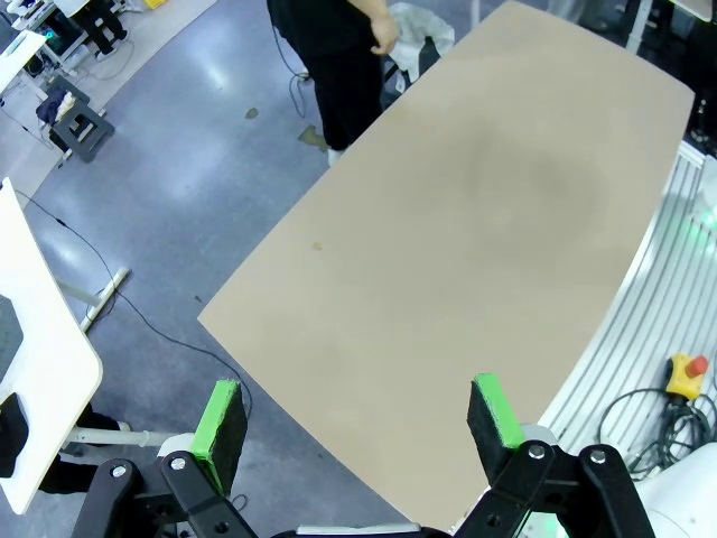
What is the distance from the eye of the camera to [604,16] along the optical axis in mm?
2041

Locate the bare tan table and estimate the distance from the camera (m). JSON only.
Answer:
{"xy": [471, 224], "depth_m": 0.715}

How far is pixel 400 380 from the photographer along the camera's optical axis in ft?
2.11

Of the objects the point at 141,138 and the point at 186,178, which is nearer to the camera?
the point at 186,178

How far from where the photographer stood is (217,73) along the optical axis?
2439mm

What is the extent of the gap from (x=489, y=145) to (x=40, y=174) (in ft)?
11.39

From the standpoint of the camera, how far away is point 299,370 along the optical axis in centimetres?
68.3

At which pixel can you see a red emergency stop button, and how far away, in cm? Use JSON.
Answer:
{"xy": [691, 371], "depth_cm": 57.8}

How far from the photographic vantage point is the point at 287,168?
77.86 inches

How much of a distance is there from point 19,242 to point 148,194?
1.21 meters

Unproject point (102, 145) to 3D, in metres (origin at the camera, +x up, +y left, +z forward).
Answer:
(0.969, 1.880, 2.482)

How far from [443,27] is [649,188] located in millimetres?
1273

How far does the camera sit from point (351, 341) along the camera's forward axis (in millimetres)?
684

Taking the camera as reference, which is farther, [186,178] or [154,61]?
[154,61]

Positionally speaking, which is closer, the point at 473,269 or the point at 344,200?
the point at 473,269

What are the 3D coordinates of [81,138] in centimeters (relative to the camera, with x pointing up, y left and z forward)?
(105.5, 211.1, 247.8)

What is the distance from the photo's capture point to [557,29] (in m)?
0.86

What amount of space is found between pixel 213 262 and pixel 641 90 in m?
1.83

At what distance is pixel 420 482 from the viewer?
578 millimetres
